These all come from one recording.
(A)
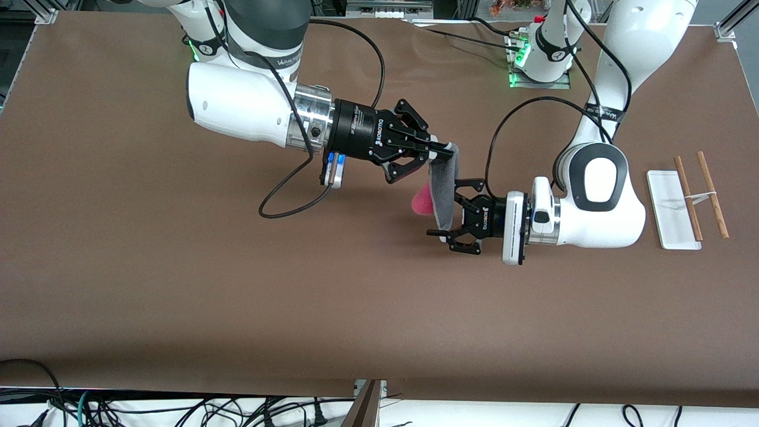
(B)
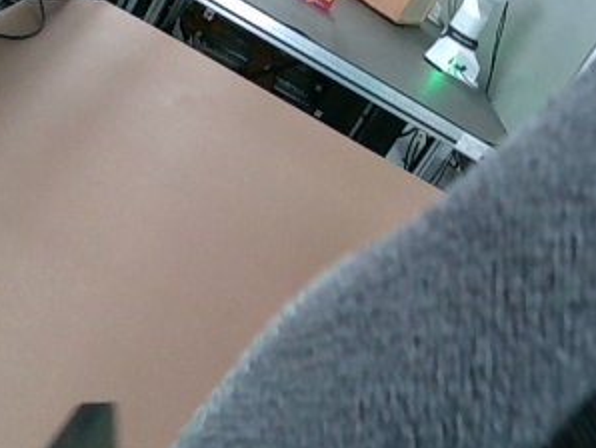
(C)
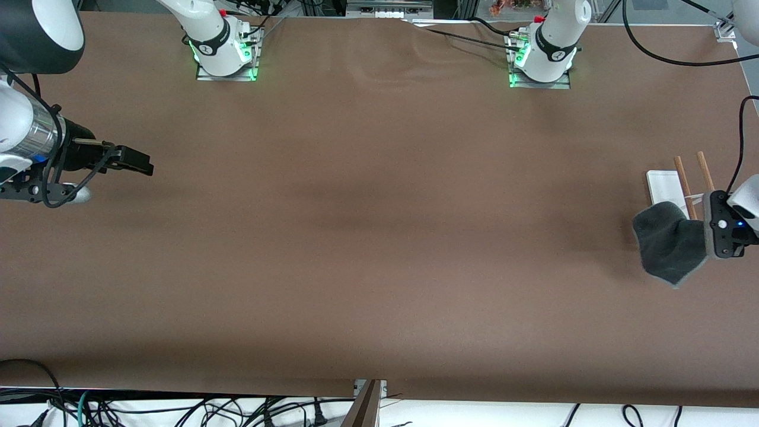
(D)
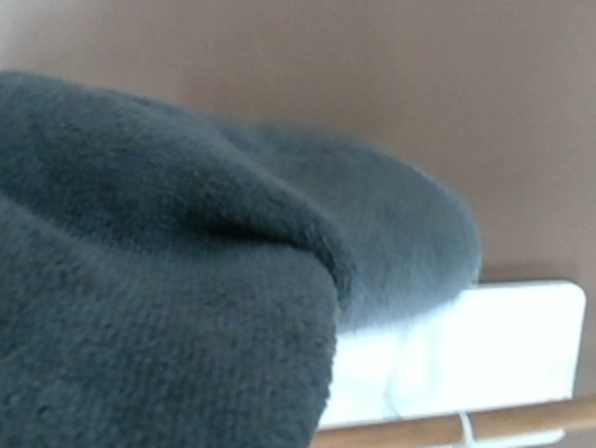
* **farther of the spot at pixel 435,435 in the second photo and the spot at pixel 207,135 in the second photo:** the spot at pixel 207,135 in the second photo
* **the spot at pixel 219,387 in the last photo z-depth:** 0.111 m
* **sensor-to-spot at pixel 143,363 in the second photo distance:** 0.696 m
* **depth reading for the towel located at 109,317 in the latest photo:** 0.113 m
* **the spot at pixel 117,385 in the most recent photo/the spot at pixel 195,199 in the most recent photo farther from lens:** the spot at pixel 195,199 in the most recent photo
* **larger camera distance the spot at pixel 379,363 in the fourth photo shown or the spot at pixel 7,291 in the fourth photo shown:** the spot at pixel 379,363 in the fourth photo shown
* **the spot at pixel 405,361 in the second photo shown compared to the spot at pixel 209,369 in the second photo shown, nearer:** the spot at pixel 405,361 in the second photo shown
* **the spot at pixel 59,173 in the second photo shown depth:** 0.870 m
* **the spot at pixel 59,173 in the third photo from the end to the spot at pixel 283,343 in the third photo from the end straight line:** 0.800 m
